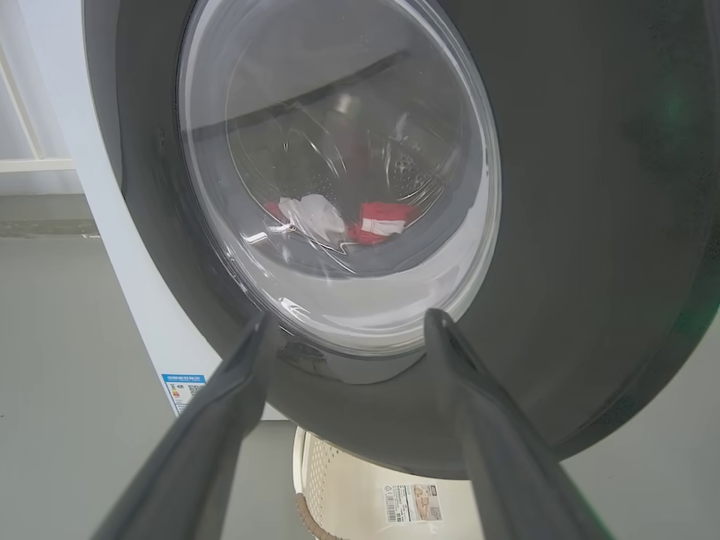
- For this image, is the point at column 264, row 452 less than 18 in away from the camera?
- no
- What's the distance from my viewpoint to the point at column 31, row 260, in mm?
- The camera is 1102 mm from the point at column 31, row 260.
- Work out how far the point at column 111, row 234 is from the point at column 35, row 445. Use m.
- roughly 0.467 m
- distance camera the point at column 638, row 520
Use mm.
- Somewhere near 508 mm.
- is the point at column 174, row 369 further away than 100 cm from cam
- no
